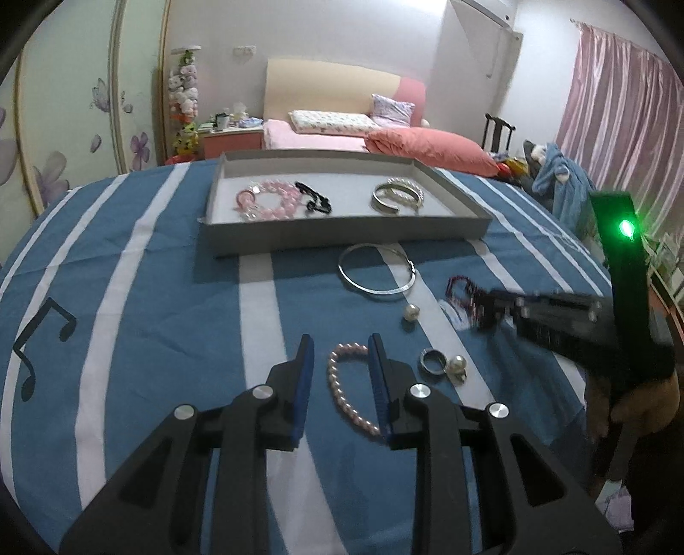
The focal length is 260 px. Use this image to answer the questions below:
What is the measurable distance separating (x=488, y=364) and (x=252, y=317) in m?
0.181

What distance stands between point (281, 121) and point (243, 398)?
7.301ft

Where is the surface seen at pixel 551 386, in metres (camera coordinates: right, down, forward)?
(0.184, 0.095, 0.160)

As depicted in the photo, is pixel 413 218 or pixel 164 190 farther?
pixel 164 190

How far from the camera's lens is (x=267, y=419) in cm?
6.8

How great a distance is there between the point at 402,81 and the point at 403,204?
92.43 inches

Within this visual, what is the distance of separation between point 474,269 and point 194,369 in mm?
274

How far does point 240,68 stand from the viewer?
1.478 metres

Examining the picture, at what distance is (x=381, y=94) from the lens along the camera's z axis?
6.294ft

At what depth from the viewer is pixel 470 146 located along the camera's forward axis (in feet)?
4.186

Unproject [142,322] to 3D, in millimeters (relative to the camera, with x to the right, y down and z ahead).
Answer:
(-146, 32, 151)

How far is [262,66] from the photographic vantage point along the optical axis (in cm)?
152.9

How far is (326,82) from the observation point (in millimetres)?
1734

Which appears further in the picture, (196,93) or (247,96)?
(247,96)

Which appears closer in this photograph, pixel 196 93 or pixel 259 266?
pixel 259 266

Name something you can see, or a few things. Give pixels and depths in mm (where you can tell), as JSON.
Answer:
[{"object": "small silver ring", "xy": [432, 362]}, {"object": "thin silver bangle", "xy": [376, 273]}, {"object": "white pearl bracelet", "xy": [420, 194]}, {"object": "silver cuff", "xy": [387, 200], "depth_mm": 339}, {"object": "pink bead bracelet", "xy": [267, 204]}, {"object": "pearl earring", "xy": [456, 366], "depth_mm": 160}]

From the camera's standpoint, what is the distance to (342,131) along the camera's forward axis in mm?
1688

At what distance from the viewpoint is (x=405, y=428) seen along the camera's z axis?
6.5cm
